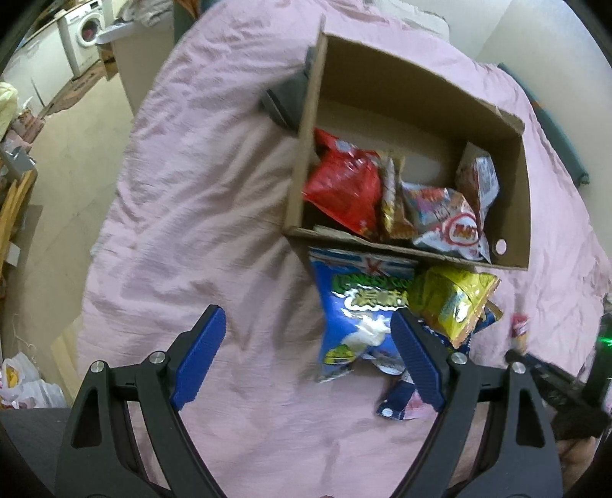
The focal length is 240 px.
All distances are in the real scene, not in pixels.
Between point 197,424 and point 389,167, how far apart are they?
294 millimetres

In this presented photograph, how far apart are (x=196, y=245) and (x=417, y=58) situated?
0.814 meters

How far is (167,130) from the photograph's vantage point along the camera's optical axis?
231mm

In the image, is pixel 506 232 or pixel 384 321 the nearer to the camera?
pixel 384 321

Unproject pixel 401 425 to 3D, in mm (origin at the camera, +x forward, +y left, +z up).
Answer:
(171, -93, -179)

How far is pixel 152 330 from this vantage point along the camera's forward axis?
16.1cm

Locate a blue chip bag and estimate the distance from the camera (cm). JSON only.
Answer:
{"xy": [352, 314], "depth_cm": 16.2}

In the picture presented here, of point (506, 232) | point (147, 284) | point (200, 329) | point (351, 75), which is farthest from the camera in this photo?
point (506, 232)

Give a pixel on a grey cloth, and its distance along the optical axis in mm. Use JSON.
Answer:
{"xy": [291, 100], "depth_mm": 262}

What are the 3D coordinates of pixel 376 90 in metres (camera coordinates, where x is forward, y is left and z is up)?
(0.215, -0.077, 0.174)

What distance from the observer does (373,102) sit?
0.238 meters

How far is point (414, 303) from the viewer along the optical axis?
0.198m

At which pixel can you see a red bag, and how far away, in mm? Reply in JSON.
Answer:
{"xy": [344, 188], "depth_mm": 183}

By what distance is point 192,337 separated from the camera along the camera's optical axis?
0.081 m

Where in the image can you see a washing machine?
[82, 38]

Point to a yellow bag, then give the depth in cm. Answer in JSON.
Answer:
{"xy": [451, 299], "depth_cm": 16.4}

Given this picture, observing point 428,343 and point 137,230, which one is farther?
point 137,230

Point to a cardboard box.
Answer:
(513, 199)

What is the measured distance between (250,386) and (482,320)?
0.243 meters

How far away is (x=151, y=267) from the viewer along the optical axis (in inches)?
6.97

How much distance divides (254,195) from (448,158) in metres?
0.269

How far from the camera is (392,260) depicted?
0.206 m

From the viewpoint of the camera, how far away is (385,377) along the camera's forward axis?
0.190 metres
